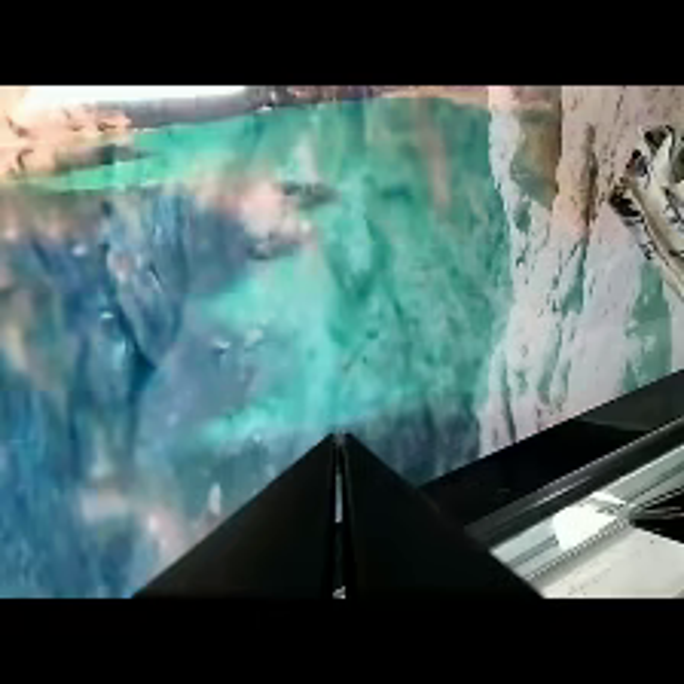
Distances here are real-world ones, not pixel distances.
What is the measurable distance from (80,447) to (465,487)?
0.829 ft

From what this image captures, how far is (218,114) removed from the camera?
1.332 feet

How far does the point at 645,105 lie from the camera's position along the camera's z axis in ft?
1.896

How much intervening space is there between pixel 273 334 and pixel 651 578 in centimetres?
38.1

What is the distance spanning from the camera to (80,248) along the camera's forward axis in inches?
14.54

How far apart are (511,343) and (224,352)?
212 mm

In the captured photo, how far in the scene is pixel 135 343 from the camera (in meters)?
0.383

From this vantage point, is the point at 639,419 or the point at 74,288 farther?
the point at 639,419

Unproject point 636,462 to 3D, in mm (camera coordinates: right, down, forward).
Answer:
(248, 86, 576)

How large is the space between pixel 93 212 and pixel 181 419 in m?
0.117

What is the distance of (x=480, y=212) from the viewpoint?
1.629ft

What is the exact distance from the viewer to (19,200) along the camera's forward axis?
355mm

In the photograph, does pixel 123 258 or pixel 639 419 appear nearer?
pixel 123 258

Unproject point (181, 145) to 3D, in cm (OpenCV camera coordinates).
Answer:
(-7.5, -11.2, 39.5)

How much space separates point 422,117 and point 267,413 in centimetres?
21.8

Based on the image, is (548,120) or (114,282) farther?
(548,120)

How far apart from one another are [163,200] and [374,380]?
165mm

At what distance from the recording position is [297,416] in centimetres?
42.8

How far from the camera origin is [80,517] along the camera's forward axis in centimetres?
36.8

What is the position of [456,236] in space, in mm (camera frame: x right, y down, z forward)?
(90, -77, 486)

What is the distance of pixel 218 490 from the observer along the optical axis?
40.3 centimetres
